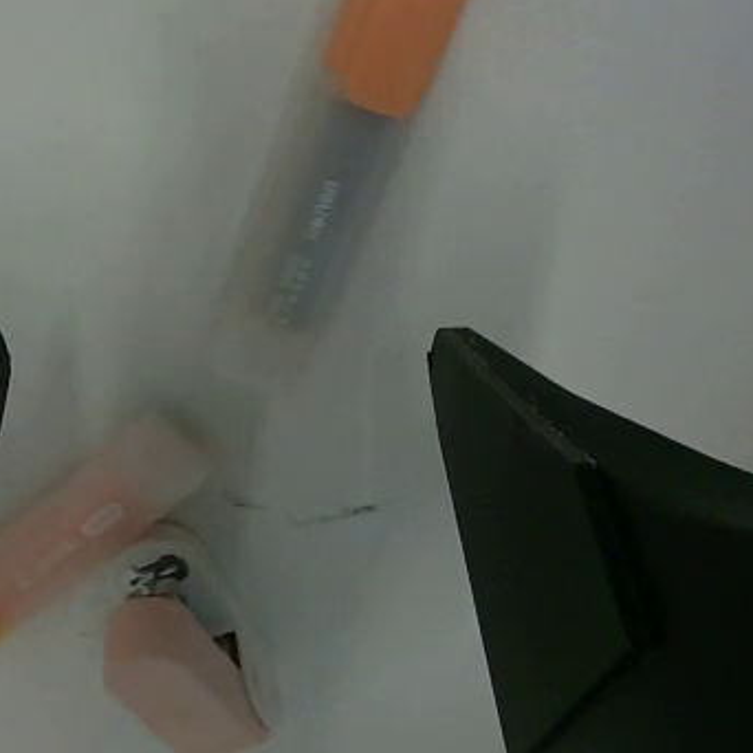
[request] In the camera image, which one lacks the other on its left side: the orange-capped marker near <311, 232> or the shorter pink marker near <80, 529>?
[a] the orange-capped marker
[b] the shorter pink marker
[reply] [b]
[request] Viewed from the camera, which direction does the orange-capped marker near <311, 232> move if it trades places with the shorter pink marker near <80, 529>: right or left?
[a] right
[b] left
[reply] [b]
